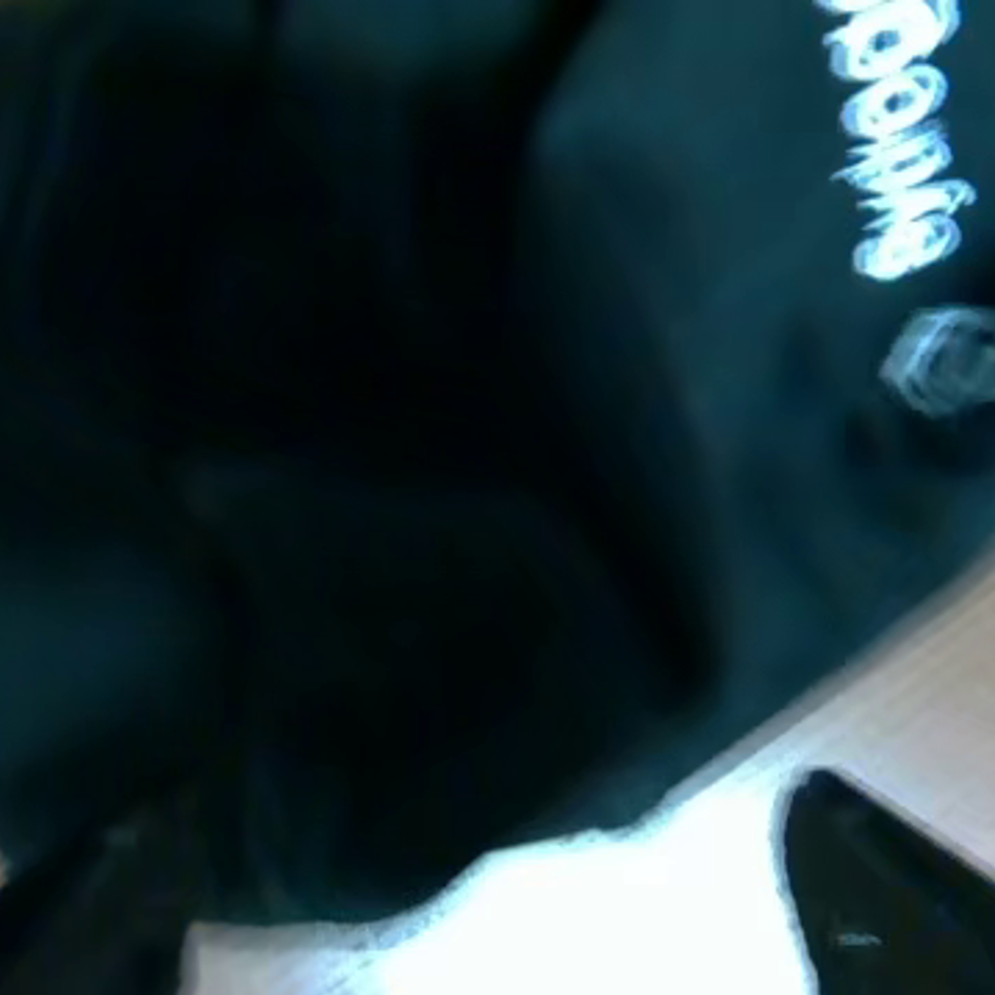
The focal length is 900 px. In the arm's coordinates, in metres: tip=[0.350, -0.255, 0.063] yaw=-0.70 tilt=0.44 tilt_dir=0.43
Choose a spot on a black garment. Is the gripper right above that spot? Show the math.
Black garment: pixel (320, 331)
Where the gripper would land: (421, 674)
Error right in the image ≈ -0.017 m
Error up in the image ≈ 0.059 m
Image right, in the arm's axes = (cos(yaw), sin(yaw)) = (cos(-0.70), sin(-0.70)) = (0.765, -0.644)
Image up, in the arm's axes = (-sin(yaw), cos(yaw)) = (0.644, 0.765)
Move = error right × image right + error up × image up = -0.017 × (0.765, -0.644) + 0.059 × (0.644, 0.765) = (0.025, 0.056) m
Target = tip + move = (0.350, -0.255) + (0.025, 0.056) = (0.375, -0.199) m
Length of the move = √(0.025² + 0.056²) = 0.061 m
Lined up (within 0.02 m)? 0.061 ≥ 0.02, so no
